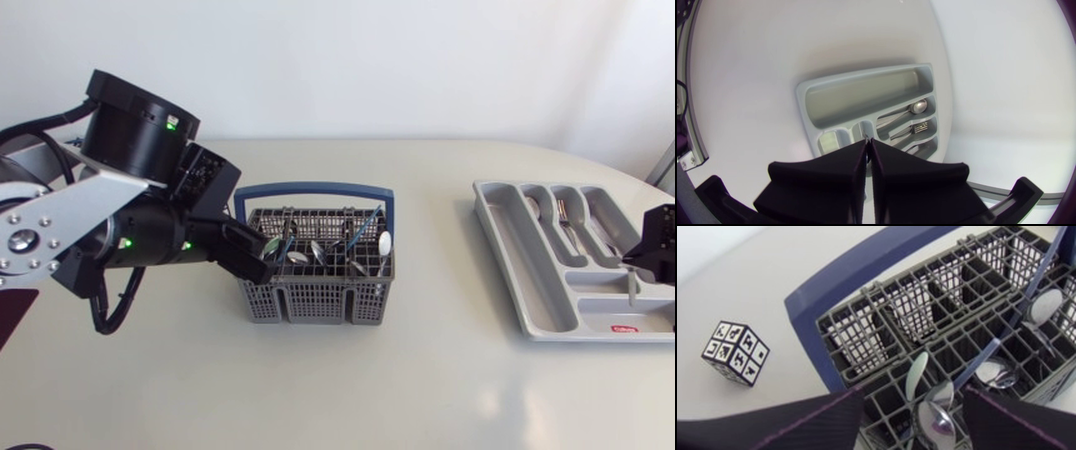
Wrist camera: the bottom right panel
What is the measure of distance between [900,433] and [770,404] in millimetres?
227

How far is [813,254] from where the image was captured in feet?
1.630

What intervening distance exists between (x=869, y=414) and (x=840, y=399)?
100mm

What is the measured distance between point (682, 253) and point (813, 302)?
63.4cm

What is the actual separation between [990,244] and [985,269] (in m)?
0.043

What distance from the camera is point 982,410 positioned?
0.301 feet

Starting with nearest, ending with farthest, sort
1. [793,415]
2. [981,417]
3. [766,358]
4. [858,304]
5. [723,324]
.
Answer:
1. [793,415]
2. [981,417]
3. [858,304]
4. [723,324]
5. [766,358]

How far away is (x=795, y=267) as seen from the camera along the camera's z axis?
491mm

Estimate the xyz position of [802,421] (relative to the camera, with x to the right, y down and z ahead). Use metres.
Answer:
(-0.019, 0.021, 0.069)

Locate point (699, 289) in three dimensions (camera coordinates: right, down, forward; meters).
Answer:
(-0.390, -0.097, 0.549)

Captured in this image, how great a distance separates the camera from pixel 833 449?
8.8cm

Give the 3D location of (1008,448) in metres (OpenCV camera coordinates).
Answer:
(0.035, 0.031, 0.070)

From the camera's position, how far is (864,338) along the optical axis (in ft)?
0.732

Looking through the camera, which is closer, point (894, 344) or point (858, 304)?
point (894, 344)

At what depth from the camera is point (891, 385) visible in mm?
190

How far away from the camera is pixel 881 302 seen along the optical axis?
9.54 inches

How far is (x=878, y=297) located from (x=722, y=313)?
36.7 cm

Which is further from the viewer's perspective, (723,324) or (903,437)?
(723,324)

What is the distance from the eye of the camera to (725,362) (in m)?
0.326

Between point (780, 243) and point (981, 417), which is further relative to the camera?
point (780, 243)

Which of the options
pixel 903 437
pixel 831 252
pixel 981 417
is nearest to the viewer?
pixel 981 417

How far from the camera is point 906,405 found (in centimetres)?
17.7

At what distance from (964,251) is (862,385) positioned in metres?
0.154
